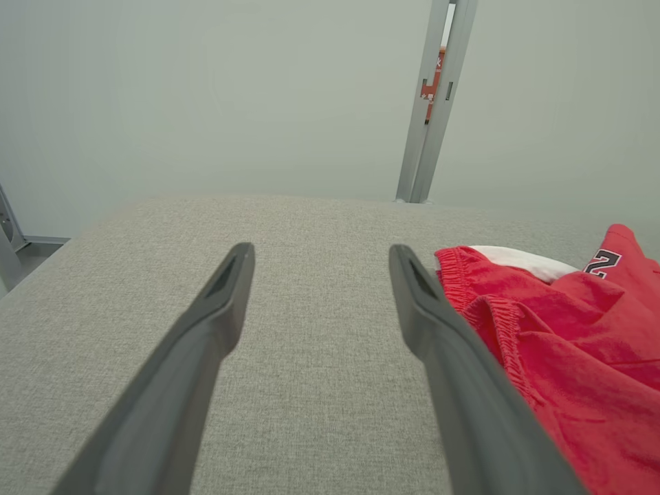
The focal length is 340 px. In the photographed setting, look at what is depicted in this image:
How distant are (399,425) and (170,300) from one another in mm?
202

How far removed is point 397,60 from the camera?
0.645 m

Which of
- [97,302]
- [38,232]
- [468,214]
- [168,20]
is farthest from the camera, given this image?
[38,232]

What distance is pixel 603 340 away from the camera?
215mm

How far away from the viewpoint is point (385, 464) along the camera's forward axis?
19.2 cm

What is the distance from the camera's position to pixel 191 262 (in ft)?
1.061

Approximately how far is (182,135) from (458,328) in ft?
2.518

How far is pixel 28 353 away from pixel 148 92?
0.605 metres

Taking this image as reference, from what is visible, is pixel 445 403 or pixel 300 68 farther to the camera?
pixel 300 68

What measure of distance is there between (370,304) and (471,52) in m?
0.603

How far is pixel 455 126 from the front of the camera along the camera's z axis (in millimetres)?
717

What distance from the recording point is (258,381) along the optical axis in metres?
0.223

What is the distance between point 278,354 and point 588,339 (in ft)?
0.672

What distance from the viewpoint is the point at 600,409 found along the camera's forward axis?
194mm

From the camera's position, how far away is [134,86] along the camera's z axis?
0.648 metres

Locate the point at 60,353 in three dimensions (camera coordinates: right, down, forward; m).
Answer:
(-0.197, 0.078, 0.232)

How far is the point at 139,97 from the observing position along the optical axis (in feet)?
2.170

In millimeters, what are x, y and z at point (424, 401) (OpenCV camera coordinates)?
(61, 100, 223)

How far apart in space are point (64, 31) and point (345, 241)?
0.707 m

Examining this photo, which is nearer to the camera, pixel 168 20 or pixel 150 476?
pixel 150 476

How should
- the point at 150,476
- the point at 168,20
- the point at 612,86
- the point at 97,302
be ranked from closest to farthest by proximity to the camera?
1. the point at 150,476
2. the point at 97,302
3. the point at 168,20
4. the point at 612,86

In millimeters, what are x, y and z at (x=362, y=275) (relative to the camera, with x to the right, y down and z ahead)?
(31, 26, 321)

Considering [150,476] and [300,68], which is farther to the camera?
[300,68]
